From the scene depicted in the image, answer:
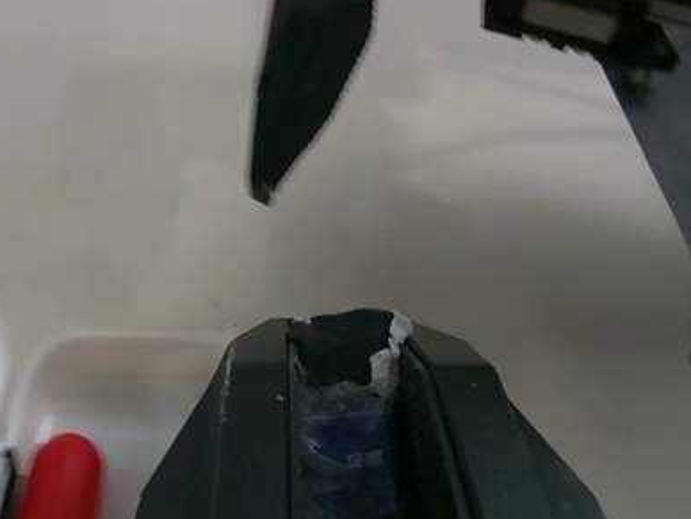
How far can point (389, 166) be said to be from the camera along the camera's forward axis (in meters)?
0.236

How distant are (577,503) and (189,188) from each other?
174 mm

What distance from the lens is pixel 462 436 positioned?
0.220ft

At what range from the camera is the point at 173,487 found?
0.205ft

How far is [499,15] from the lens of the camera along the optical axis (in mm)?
142

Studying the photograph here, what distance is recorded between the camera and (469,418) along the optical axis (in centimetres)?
6.9

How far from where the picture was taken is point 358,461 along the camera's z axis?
0.249 feet

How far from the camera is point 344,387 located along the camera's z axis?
3.21 inches

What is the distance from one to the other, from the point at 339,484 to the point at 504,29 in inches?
4.10

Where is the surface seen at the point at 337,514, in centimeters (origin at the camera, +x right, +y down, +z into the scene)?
(-0.1, 2.7, 7.4)

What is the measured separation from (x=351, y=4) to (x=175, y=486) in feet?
0.347

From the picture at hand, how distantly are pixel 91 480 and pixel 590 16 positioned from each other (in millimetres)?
138

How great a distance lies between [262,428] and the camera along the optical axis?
0.220 feet

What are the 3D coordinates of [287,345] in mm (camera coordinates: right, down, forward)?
(-7, 11, 85)

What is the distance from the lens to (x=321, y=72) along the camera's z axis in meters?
0.138

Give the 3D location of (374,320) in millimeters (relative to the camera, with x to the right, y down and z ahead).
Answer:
(4, 8, 95)
